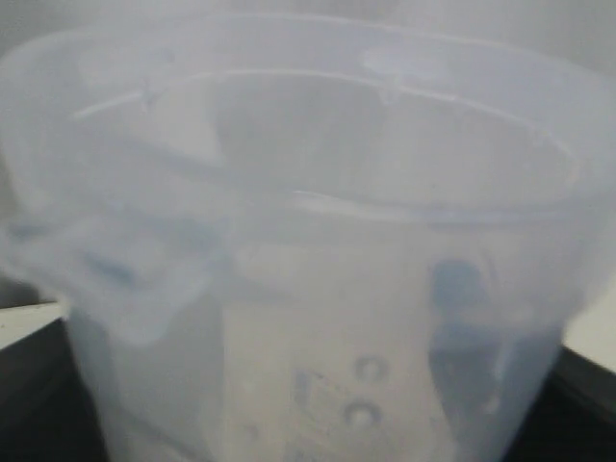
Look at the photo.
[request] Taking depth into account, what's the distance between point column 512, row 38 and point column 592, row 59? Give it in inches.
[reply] Straight line: 2.5 in.
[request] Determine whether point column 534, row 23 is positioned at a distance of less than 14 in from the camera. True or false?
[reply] True
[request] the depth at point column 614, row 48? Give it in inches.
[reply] Maybe 11.5 in.
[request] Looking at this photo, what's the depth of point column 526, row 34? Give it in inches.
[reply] Somewhere near 10.5 in.
